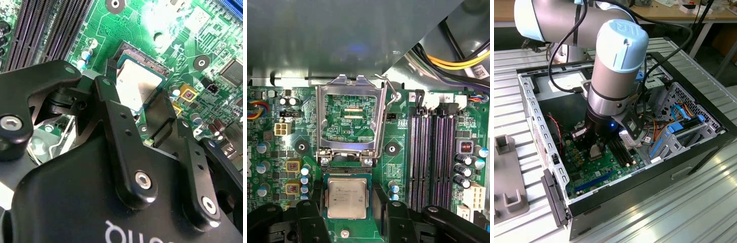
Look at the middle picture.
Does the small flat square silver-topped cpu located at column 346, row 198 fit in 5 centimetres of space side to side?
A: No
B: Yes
B
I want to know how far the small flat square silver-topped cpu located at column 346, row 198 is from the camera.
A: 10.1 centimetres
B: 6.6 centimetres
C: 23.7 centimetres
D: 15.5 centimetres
D
